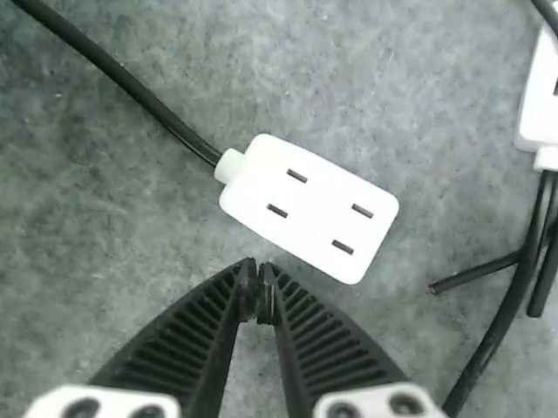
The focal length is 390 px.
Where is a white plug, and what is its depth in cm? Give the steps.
Position in the image: (305, 204)
Endpoints: (220, 160), (380, 245)
Span in the image = sqrt((380 - 220)^2 + (245 - 160)^2) = 181 px
True span ≈ 5.9 cm
Depth = focal length * true span / span in the image = 390 * 5.9 / 181 = 12.7 cm
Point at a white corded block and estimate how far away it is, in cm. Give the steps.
Position in the image: (537, 122)
Endpoints: (536, 46), (536, 151)
Span in the image = 151 - 46 = 105 px
True span ≈ 3.6 cm
Depth = focal length * true span / span in the image = 390 * 3.6 / 105 = 13.4 cm
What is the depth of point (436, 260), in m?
0.145
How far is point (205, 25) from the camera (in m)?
0.141
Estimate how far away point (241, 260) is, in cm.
12.5
